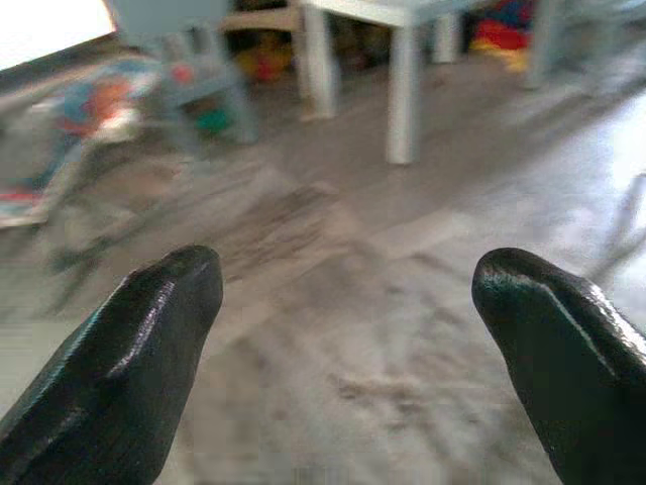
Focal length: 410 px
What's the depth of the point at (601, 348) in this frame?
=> About 2.4 inches.
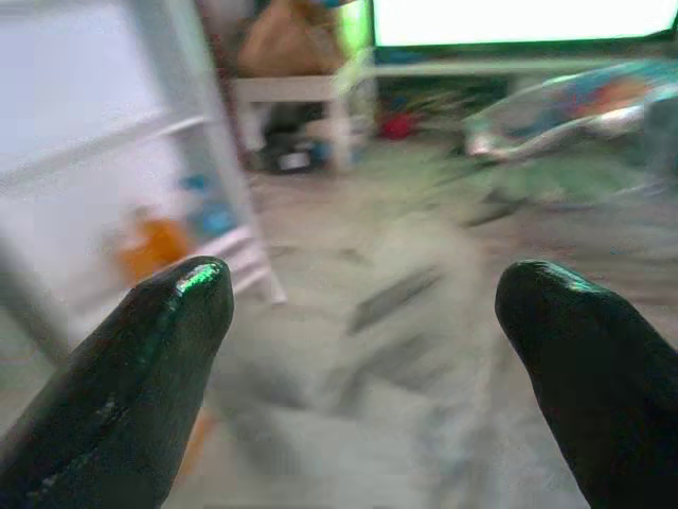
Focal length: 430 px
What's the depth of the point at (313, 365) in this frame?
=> About 40.1 inches.
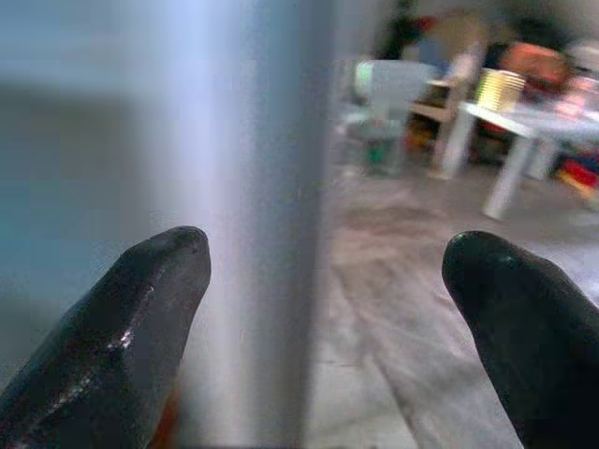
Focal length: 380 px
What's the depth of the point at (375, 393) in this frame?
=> About 37.6 inches.
